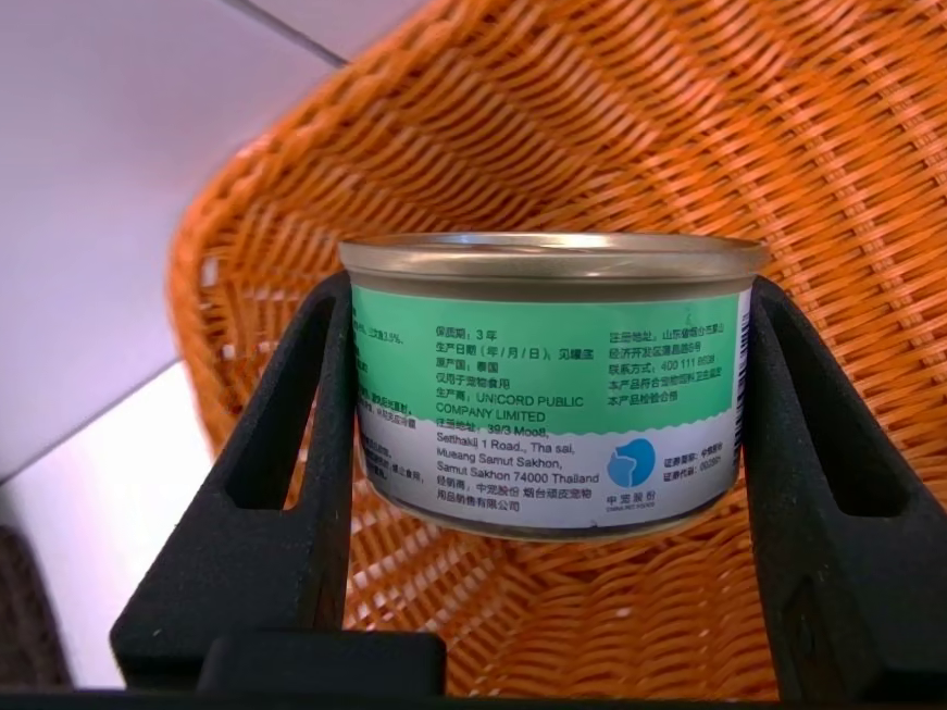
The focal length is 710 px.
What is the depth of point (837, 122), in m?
0.20
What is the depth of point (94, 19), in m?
0.15
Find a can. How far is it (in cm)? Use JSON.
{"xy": [547, 384], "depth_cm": 9.2}
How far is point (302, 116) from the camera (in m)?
0.20
